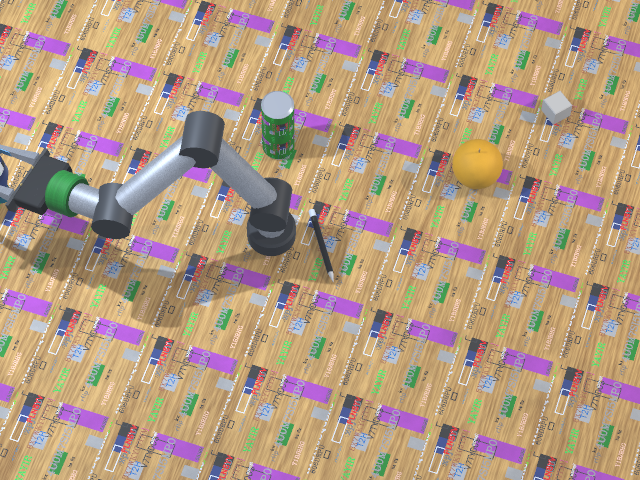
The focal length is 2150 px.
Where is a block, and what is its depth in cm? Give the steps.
Pixel: (556, 107)
Endpoints: (548, 97), (564, 117)
Span in pixels = √((564 − 548)² + (117 − 97)²) = 26 px
Physical span ≈ 4.3 cm
Distance = focal length × physical span ÷ span in pixels = 2150 × 4.3 ÷ 26 = 355.6 cm
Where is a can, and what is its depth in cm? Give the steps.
Pixel: (277, 124)
Endpoints: (262, 125), (293, 124)
Span in pixels = √((293 − 262)² + (125 − 124)²) = 31 px
Physical span ≈ 5.0 cm
Distance = focal length × physical span ÷ span in pixels = 2150 × 5.0 ÷ 31 = 346.8 cm
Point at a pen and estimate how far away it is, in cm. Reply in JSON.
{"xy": [321, 243], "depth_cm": 345.1}
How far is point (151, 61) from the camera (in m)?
3.629
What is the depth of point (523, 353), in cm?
337.1
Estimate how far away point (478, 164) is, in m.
3.453
